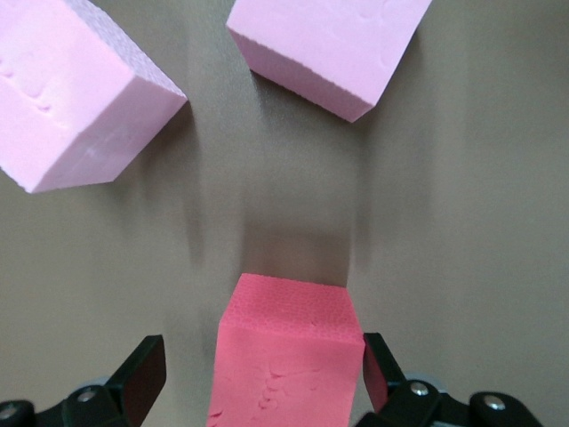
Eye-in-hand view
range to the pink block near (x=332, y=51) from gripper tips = 128 mm
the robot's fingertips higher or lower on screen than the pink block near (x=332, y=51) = lower
